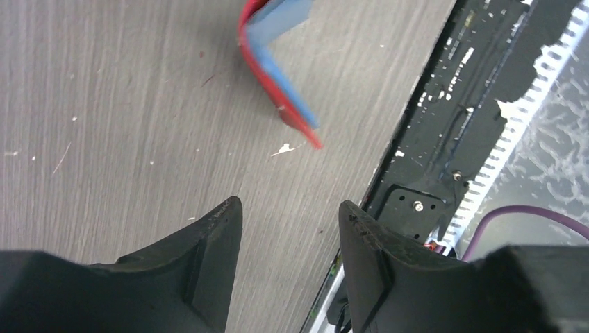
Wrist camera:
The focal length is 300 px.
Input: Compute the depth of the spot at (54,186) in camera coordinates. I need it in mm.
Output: About 282mm.
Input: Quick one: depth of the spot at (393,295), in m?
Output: Approximately 0.066m.
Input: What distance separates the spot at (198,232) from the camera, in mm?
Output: It's 96mm away.
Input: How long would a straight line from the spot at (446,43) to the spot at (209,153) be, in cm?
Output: roughly 24.4cm
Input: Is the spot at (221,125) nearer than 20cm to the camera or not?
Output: No.
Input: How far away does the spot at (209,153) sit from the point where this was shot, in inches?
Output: It's about 11.3in away.
